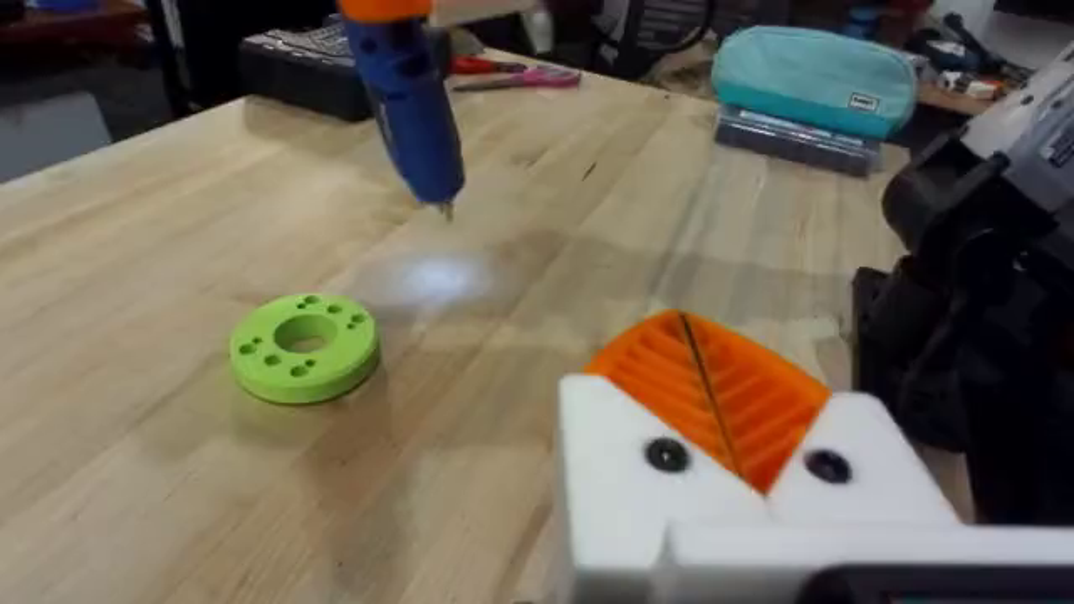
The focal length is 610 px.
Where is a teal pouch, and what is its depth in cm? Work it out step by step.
Position in the image: (818, 78)
Endpoints: (716, 53), (915, 101)
Apparent size = √((915 − 716)² + (101 − 53)²) = 205 px
Physical size ≈ 23.4 cm
Depth = focal length × physical size / apparent size = 610 × 23.4 / 205 = 69.6 cm
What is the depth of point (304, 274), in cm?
46.8
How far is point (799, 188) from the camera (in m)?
0.697
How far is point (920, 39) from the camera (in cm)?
167.1
